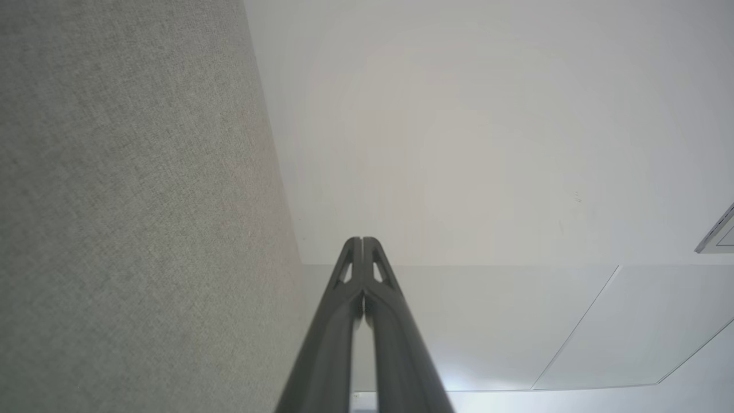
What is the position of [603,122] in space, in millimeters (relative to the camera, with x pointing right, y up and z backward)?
(426, 129, -493)

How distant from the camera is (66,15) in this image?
4.46 inches

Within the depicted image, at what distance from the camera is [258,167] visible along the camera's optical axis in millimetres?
316

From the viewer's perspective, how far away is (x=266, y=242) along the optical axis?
32.7 centimetres

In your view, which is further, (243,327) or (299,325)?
(299,325)

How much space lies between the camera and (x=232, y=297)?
249mm

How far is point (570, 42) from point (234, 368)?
2.038 feet

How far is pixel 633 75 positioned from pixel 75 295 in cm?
70.0

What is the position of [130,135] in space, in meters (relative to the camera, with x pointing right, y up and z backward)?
(-0.128, 0.032, -0.148)

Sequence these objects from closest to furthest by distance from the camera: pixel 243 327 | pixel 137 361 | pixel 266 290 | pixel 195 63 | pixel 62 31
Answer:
pixel 62 31
pixel 137 361
pixel 195 63
pixel 243 327
pixel 266 290

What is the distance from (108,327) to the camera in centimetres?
13.4

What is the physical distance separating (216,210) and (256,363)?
186 millimetres

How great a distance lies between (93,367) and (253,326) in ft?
0.570

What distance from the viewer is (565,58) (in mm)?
445

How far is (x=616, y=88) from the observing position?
459 millimetres

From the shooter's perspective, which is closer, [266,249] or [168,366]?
[168,366]

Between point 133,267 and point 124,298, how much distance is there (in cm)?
1.7

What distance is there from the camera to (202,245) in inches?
8.17

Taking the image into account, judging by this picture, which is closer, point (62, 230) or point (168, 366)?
point (62, 230)

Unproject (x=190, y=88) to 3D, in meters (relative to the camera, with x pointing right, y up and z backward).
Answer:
(-0.126, 0.076, -0.198)

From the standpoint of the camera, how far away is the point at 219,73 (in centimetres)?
23.8

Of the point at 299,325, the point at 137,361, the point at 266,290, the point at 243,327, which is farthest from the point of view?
the point at 299,325

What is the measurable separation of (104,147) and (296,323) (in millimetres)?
398
